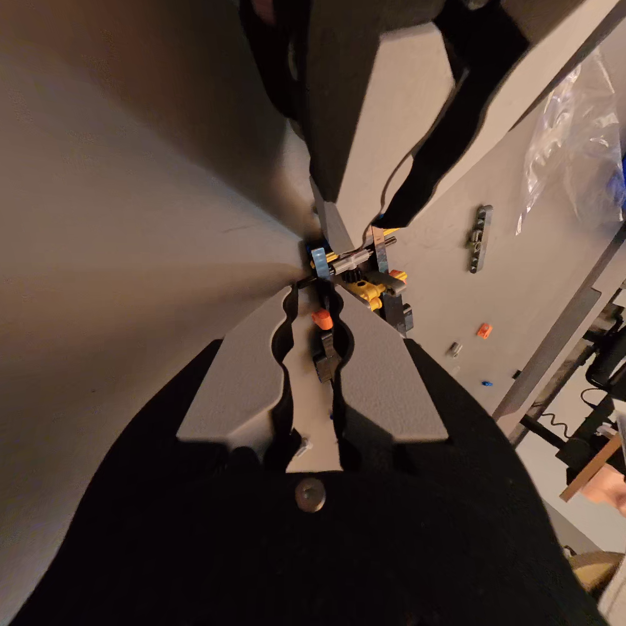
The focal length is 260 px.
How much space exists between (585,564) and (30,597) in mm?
368

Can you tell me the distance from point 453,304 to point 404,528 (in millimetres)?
231

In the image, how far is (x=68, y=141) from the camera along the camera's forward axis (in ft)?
0.289

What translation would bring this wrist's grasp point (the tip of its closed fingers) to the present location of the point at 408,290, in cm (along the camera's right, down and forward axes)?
(7.3, -0.3, 5.1)

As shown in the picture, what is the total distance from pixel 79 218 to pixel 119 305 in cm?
3.7

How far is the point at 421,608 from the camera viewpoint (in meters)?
0.038

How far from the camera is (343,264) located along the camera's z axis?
0.152 meters

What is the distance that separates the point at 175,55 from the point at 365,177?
0.265 ft

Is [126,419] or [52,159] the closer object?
[52,159]

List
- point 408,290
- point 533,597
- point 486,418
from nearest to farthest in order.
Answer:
1. point 533,597
2. point 486,418
3. point 408,290

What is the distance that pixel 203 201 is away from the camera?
114mm

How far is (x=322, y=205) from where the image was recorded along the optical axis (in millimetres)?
91

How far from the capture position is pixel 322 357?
17.8 cm

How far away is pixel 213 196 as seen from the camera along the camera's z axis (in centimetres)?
11.5

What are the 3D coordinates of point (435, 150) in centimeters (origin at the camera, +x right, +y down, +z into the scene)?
(4.6, -6.2, 10.0)

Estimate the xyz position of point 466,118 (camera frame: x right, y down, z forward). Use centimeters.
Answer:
(5.0, -6.3, 8.5)

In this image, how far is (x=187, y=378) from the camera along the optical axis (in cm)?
7.8

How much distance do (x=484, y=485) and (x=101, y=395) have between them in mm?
159

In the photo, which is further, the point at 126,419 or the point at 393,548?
the point at 126,419

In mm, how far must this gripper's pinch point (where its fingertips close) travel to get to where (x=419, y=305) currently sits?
111

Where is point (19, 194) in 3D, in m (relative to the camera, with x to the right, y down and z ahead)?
(-0.098, -0.040, 0.088)

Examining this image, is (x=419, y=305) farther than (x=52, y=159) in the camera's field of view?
Yes

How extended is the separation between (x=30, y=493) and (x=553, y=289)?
50.3 cm

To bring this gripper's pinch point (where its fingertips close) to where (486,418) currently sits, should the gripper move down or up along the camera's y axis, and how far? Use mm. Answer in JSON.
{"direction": "down", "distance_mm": 42}

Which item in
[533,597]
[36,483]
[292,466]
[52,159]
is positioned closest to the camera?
[533,597]

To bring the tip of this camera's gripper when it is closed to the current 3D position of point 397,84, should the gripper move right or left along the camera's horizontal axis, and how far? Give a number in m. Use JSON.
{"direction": "right", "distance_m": 0.017}

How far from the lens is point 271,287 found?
0.148 m
